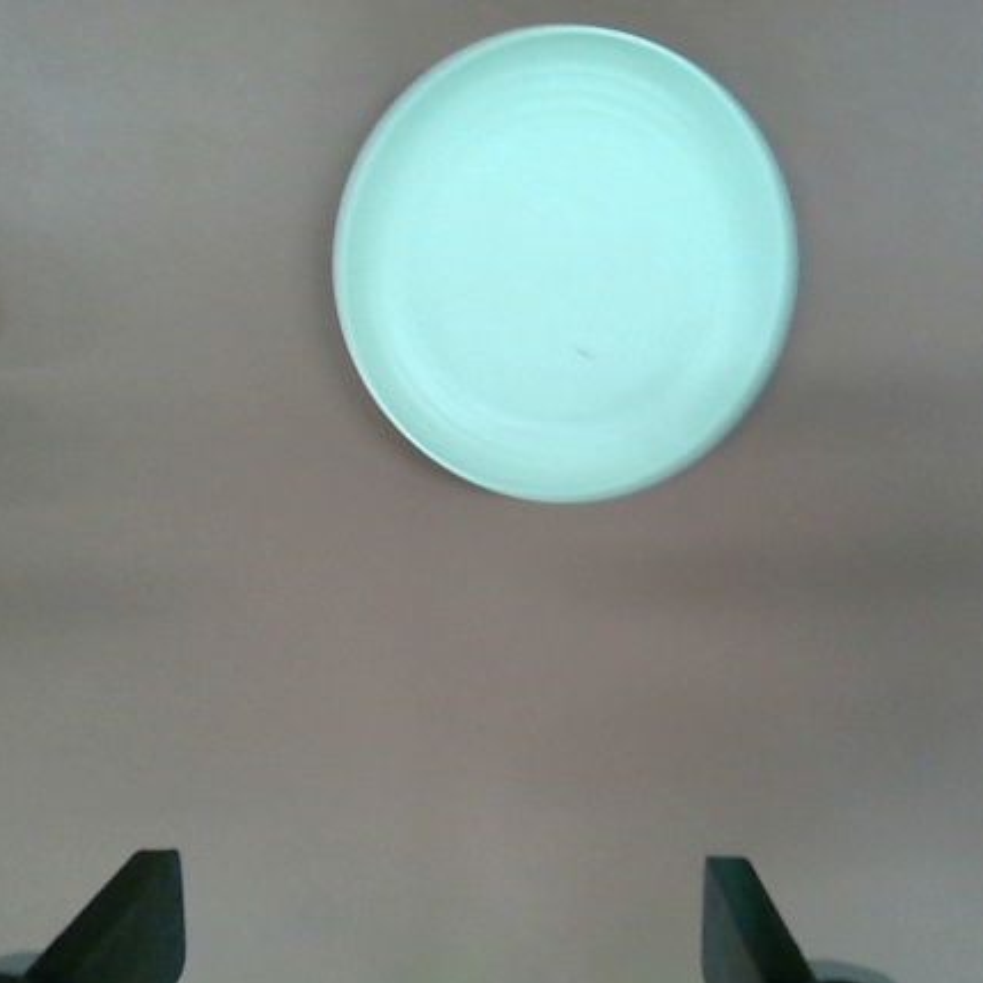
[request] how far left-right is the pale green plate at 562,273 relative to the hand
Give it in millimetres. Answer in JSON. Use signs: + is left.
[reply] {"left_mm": -41}
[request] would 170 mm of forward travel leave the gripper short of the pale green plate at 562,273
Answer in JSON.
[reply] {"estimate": true}
